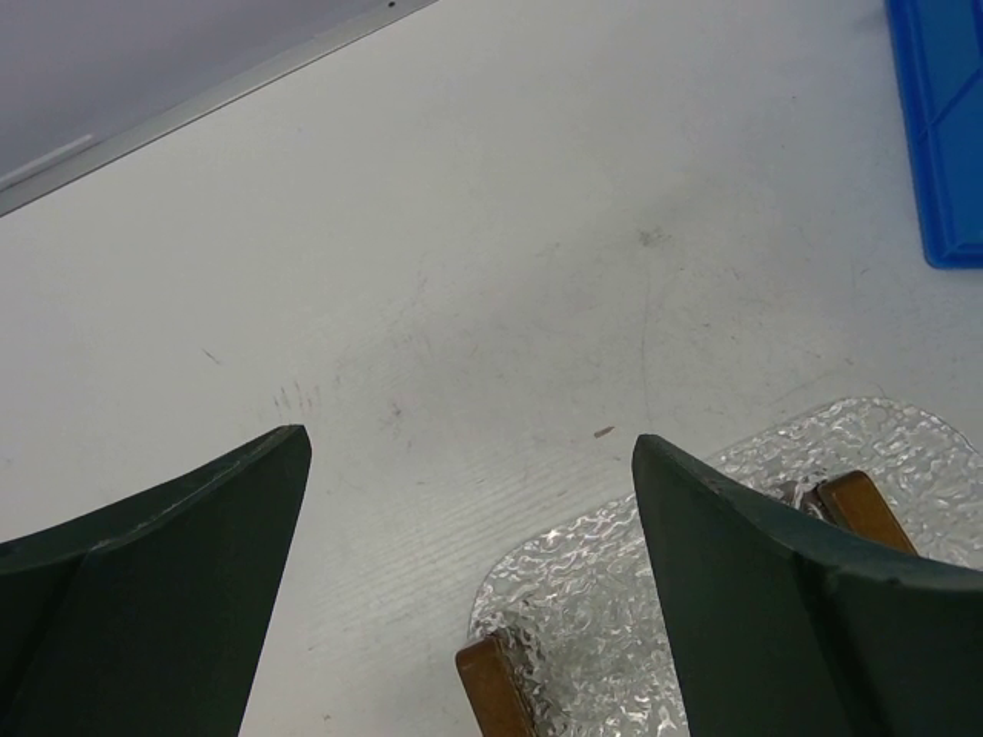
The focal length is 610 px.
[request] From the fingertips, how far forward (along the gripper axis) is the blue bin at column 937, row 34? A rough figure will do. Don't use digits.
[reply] Twelve inches
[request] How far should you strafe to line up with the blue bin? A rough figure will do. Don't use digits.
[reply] Right by ten inches
